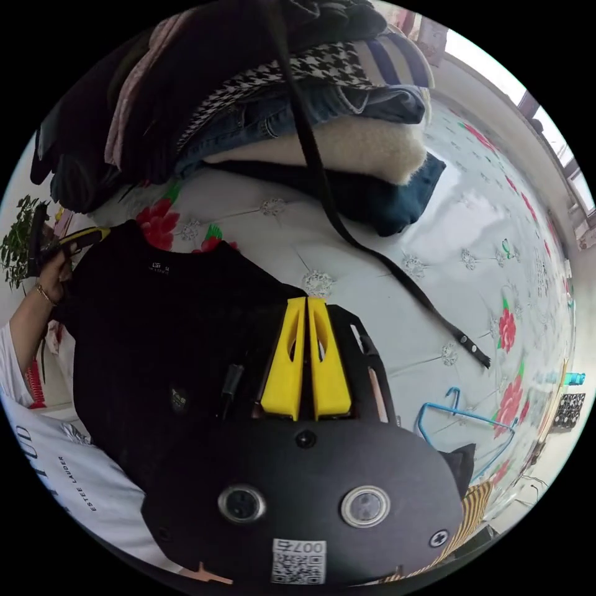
pixel (310, 189) camera depth: 23.8 centimeters
pixel (220, 316) camera range: 21.1 centimeters
direct distance pixel (197, 290)–pixel (310, 189): 22.7 centimeters
depth to pixel (220, 252): 22.7 centimeters
estimated 3D distance, pixel (220, 252) to pixel (367, 322): 22.3 centimeters
